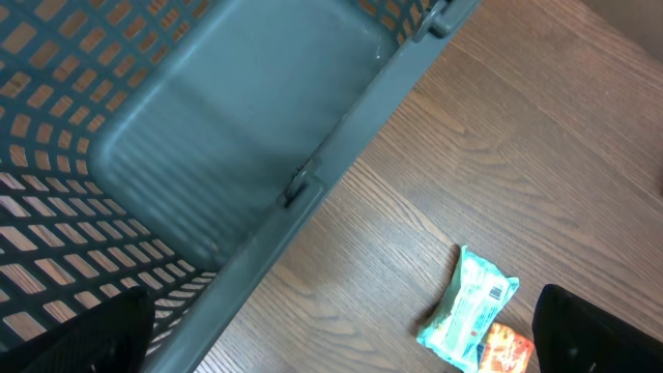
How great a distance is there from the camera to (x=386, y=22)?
410 mm

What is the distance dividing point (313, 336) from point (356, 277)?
0.087 metres

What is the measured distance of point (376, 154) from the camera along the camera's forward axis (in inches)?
16.93

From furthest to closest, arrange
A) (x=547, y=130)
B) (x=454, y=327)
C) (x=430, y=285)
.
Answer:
1. (x=547, y=130)
2. (x=430, y=285)
3. (x=454, y=327)

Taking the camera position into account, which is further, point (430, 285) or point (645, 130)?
point (645, 130)

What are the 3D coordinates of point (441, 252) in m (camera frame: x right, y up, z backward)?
(0.134, -0.080, -0.415)

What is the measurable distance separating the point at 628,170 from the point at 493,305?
0.852ft

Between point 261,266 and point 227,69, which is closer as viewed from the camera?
point 261,266

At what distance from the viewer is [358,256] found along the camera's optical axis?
0.414m

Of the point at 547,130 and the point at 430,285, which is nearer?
the point at 430,285

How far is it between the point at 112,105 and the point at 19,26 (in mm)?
133

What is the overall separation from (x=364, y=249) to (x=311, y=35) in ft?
0.905

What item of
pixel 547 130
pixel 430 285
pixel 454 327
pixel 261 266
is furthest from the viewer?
pixel 547 130

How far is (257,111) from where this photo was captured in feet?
1.346

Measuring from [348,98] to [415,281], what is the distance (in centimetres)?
23.8

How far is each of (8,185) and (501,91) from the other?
0.539 metres

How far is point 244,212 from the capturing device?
15.53 inches

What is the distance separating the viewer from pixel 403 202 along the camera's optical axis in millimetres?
423

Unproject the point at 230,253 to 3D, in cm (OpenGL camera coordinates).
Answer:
(-11.8, -7.5, -38.7)

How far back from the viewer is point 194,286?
32.2 cm

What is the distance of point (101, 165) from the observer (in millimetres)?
391

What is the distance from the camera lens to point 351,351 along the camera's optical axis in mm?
399

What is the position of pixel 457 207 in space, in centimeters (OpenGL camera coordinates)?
(15.6, -2.5, -42.3)
